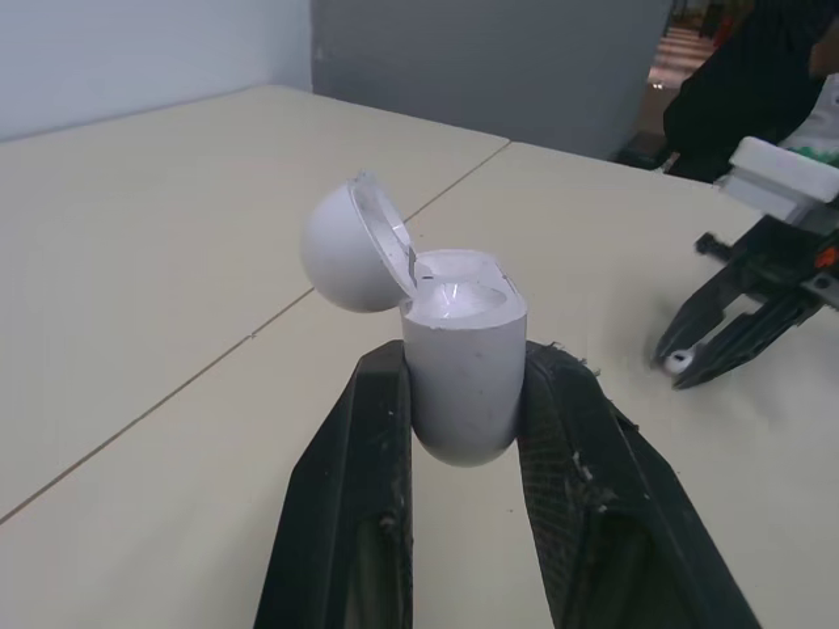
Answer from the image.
the lid z-depth: 0.079 meters
the earbud case range from camera: 0.075 meters
